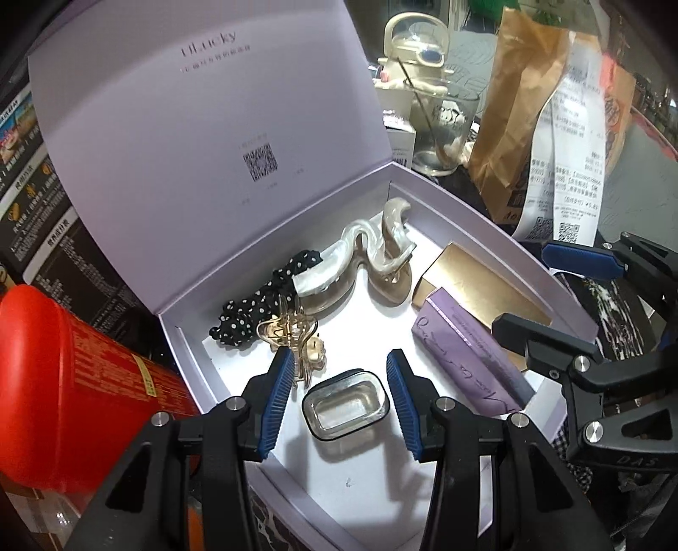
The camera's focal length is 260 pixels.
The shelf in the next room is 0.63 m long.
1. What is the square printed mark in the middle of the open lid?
A QR code
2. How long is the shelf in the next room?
0.63 m
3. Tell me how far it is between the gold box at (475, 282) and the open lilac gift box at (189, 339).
Roughly 20.4 cm.
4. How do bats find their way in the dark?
Many bats use echolocation, making high-pitched sounds and listening for the echoes.
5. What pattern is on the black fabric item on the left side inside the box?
White polka dots
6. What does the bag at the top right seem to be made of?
Brown paper
